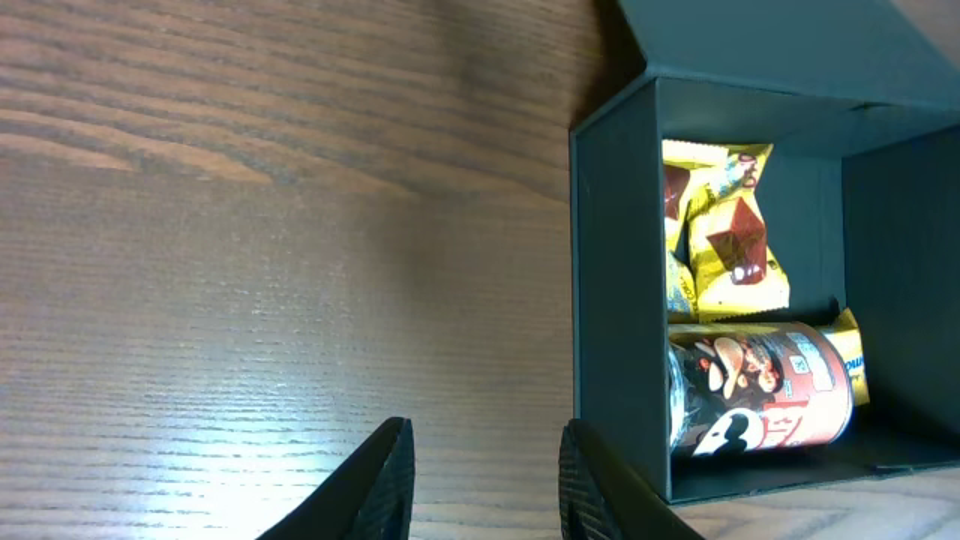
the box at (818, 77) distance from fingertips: 0.246 meters.
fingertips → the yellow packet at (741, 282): 0.213 meters.
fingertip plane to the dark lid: 0.200 meters.
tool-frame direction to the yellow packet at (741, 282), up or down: Down.
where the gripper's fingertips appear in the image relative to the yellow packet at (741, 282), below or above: Below.
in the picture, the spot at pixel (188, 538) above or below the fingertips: Below.
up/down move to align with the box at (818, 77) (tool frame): 0.054 meters up.
